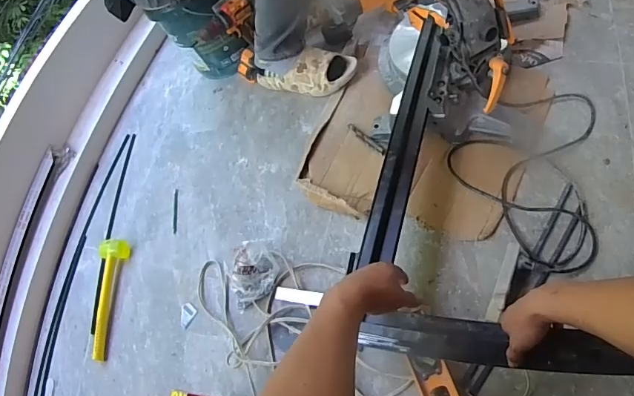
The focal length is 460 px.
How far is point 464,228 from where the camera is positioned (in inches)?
30.94

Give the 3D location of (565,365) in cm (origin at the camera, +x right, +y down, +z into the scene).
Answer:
(32.2, 23.6, 51.8)

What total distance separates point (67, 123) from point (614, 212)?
1536mm

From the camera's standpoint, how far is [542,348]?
20.80 inches

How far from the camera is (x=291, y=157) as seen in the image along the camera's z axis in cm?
102.9

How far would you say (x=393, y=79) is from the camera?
3.121 ft

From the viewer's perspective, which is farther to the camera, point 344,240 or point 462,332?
point 344,240

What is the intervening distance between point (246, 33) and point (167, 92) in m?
0.381

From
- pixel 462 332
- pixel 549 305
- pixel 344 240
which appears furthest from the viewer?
pixel 344 240

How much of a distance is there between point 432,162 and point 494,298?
0.309 m

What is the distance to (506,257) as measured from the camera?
0.698 m

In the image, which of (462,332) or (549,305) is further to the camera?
(462,332)

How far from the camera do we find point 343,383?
413 mm

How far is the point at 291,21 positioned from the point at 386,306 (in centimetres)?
67.7

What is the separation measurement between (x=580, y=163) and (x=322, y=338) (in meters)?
0.605

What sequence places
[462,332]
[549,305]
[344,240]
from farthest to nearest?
[344,240], [462,332], [549,305]

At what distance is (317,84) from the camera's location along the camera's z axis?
1044 mm

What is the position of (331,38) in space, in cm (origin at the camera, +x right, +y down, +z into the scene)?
(2.9, -41.9, 115.5)

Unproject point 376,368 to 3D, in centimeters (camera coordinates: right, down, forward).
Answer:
(9.0, 28.8, 72.8)

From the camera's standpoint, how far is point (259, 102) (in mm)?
1152

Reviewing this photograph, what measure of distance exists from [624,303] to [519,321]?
0.547 feet

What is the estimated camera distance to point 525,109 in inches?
32.34
